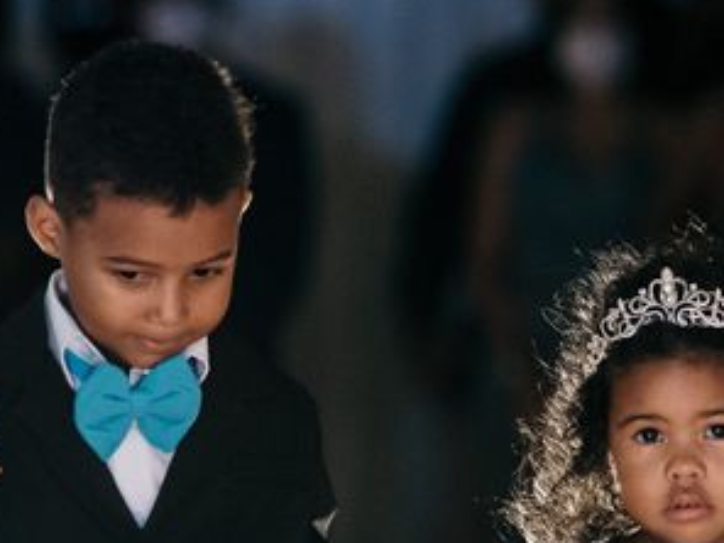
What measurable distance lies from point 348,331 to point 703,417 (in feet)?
10.8

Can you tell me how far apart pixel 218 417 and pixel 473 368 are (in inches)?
120

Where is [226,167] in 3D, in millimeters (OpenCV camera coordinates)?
(-177, -135, 3977)

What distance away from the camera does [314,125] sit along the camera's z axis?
727 cm

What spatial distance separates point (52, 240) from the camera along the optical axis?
4.00 meters

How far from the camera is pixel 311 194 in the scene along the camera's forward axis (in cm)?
690

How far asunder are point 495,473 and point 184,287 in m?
3.17

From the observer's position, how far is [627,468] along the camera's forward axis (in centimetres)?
398

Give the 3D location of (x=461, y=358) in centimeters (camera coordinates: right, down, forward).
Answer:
(23, 20, 700)

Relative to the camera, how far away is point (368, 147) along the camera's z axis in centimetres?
731

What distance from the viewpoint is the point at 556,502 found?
4.14m

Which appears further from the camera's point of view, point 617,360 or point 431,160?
point 431,160

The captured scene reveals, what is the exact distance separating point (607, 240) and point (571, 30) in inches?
20.1

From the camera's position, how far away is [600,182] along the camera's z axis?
22.0 ft

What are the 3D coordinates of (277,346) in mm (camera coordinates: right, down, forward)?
(-194, 171, 6978)

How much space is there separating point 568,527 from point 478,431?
2.92m

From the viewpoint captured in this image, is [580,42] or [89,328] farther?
[580,42]

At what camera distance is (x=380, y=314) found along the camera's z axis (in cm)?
722

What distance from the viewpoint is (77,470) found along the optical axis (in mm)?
3911

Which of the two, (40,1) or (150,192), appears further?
(40,1)

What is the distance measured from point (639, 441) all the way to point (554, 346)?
2.96m
